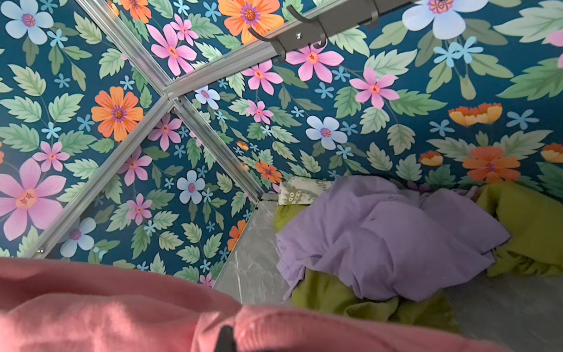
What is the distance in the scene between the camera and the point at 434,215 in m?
0.51

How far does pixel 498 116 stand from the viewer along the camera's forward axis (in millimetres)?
447

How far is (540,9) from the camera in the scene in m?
0.34

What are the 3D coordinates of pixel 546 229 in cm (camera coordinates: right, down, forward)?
(32.6, 6.2, 44.4)

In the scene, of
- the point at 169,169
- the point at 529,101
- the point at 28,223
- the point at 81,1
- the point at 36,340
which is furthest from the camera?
the point at 169,169

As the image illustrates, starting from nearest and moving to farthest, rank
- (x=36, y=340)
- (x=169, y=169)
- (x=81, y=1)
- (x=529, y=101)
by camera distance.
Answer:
1. (x=36, y=340)
2. (x=529, y=101)
3. (x=81, y=1)
4. (x=169, y=169)

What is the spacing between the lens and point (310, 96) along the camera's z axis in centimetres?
57.6

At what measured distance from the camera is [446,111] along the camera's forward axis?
47.6cm

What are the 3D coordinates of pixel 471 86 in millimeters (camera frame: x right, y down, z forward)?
(236, -108, 430)

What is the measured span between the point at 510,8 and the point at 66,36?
755 millimetres

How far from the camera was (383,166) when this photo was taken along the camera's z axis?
62.6cm

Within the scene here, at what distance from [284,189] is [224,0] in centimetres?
41.7

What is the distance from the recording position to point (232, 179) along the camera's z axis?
0.95 metres

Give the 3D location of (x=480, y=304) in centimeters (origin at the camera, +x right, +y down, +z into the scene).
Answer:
(27.5, 16.9, 49.3)

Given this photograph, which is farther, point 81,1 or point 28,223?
point 81,1

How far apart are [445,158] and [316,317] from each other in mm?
522

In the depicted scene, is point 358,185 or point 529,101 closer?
point 529,101

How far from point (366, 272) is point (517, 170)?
256 mm

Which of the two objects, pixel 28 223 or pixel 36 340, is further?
pixel 28 223

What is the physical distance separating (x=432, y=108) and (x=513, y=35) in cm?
13.1

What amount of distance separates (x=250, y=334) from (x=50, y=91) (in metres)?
0.73

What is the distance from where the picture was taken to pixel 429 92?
465mm

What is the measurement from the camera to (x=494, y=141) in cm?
47.9
